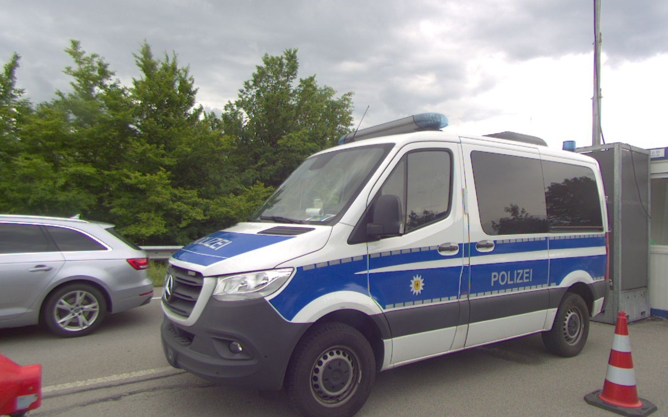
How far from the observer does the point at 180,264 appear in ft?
10.6

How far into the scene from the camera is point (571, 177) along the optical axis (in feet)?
16.9

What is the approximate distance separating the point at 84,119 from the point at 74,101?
1.60m

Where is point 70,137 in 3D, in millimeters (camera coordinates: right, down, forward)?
(-8829, -2288, 14786)

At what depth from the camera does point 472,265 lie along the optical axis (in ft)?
13.1

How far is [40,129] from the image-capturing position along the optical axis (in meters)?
12.8

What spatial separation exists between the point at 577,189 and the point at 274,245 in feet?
12.8

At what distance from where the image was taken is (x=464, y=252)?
3935 mm

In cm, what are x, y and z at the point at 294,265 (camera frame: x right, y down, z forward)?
(-28, 39, 305)

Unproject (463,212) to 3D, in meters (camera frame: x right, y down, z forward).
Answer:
(1.19, 0.04, 3.98)

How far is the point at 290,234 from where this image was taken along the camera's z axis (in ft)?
10.5

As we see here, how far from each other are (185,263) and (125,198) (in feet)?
41.2

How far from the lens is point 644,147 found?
7.44 meters

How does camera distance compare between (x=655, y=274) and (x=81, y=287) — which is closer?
(x=81, y=287)

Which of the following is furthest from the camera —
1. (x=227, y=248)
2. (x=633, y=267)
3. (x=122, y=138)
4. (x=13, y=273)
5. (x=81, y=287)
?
(x=122, y=138)

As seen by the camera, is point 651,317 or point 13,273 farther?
point 651,317

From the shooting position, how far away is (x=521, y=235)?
14.8 feet

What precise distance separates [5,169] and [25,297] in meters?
10.6

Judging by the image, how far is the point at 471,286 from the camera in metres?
4.08

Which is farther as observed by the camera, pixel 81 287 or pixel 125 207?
pixel 125 207

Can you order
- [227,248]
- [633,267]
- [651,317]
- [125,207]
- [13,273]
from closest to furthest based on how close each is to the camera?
[227,248] → [13,273] → [651,317] → [633,267] → [125,207]

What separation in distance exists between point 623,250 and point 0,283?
8.51 meters

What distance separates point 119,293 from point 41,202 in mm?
9770
